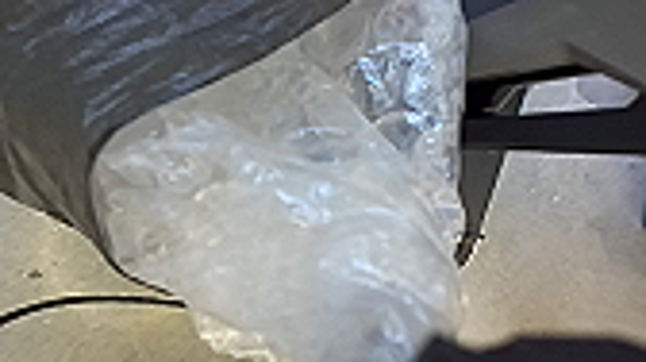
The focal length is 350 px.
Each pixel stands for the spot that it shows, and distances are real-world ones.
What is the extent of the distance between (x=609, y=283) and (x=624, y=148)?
1.38 metres

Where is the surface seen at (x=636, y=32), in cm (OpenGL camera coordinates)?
(16.0, 7.6, -17.7)

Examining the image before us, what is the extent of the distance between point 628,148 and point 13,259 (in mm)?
777

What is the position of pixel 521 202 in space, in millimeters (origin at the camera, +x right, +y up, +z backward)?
(582, -61, -1024)

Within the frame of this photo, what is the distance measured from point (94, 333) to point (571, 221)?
1.30 metres

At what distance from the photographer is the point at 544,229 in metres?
1.06

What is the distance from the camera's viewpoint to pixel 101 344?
61.7 centimetres

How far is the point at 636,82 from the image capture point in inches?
6.99

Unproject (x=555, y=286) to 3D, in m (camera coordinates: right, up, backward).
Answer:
(0.741, -0.336, -1.110)

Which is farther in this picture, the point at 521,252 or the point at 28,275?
the point at 521,252

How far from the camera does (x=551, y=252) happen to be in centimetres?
108.7

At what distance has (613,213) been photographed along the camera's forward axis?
1179mm

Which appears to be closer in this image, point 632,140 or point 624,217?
point 632,140

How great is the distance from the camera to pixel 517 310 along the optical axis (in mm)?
1060

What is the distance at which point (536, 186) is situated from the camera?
1040 mm

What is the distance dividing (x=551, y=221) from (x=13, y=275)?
51.62 inches

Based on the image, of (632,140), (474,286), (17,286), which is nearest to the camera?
(632,140)

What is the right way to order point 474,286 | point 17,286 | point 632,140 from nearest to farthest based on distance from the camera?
1. point 632,140
2. point 17,286
3. point 474,286

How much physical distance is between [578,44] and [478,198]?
14.15 inches

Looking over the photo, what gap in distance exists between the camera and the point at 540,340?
8.3cm

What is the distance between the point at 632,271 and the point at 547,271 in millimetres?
450

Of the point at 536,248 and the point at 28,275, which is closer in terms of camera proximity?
the point at 28,275

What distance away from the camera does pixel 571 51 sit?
0.660ft
